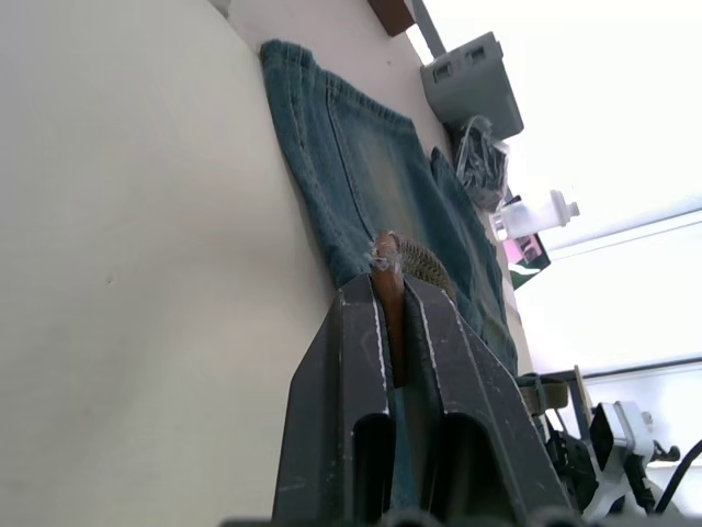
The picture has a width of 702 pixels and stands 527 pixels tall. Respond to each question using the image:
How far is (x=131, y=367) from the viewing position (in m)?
0.131

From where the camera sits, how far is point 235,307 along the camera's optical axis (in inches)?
6.87

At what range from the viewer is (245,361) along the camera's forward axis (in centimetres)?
17.1

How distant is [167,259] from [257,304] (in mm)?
46

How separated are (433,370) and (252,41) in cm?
25.0

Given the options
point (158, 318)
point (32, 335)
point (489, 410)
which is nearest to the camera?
point (489, 410)

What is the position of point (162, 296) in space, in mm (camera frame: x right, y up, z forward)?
(-64, -11, 147)

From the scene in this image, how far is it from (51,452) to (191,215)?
9.1 centimetres

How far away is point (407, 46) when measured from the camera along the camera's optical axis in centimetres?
64.3

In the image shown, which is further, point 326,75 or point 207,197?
point 326,75

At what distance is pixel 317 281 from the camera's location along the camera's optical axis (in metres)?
0.235

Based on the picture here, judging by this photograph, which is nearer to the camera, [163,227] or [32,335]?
[32,335]

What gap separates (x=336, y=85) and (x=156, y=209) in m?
0.222

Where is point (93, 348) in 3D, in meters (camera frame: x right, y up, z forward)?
(-0.074, -0.024, 0.123)

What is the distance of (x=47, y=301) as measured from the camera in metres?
0.116

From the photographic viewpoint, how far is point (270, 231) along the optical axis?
0.212 meters

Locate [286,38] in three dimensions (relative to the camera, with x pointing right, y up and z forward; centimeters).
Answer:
(-4.4, 15.5, 29.6)

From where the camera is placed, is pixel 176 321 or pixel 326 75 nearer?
pixel 176 321

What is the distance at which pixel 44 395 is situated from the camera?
109 millimetres

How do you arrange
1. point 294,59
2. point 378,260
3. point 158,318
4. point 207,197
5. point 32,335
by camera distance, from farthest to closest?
point 294,59 > point 207,197 > point 158,318 > point 32,335 > point 378,260

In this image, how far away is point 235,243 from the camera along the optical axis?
0.186 m

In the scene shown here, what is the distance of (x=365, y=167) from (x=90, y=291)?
0.801ft
